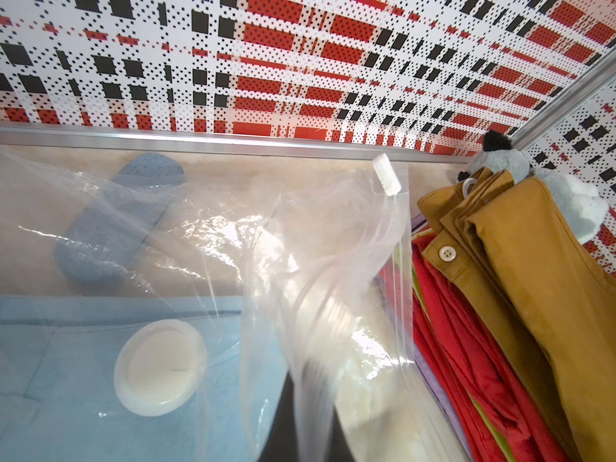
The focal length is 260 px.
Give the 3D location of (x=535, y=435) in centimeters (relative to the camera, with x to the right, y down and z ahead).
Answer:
(21.1, 17.8, 24.6)

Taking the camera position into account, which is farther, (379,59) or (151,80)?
(379,59)

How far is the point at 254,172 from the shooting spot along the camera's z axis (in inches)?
15.75

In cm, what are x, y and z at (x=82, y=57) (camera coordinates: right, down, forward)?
(-27.2, -19.5, 30.1)

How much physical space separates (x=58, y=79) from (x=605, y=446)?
25.39 inches

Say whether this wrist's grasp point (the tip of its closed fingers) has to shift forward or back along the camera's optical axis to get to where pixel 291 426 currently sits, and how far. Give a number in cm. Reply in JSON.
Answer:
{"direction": "back", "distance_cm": 3.0}

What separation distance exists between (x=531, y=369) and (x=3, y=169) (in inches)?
22.89

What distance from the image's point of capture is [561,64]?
0.514 m

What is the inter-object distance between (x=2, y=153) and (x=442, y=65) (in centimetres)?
64.9

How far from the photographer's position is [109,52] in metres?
0.305

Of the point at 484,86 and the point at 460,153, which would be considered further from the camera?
the point at 460,153

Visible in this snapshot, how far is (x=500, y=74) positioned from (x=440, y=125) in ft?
0.418

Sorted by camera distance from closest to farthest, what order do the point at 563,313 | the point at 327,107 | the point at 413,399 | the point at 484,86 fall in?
the point at 563,313 < the point at 413,399 < the point at 327,107 < the point at 484,86

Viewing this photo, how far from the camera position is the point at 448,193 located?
0.310 metres

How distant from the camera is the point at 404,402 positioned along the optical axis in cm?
30.6

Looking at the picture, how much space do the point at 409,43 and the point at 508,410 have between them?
1.536 feet

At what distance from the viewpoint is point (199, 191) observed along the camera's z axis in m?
0.348

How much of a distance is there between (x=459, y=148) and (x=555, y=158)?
0.213 m

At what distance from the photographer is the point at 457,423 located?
0.969ft

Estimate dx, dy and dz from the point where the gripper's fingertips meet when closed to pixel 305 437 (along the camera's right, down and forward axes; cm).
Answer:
(0.1, -0.2, -3.2)

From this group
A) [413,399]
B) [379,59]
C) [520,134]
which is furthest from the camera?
[520,134]

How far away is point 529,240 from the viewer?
0.286 meters

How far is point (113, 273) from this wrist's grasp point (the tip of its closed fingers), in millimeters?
256

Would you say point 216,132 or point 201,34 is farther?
point 216,132

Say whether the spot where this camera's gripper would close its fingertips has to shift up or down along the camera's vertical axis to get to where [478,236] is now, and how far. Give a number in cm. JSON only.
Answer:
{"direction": "up", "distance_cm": 4.4}

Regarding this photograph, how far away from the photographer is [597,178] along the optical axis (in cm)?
56.9

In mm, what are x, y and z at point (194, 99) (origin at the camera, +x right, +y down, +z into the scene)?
(-175, -189, 390)
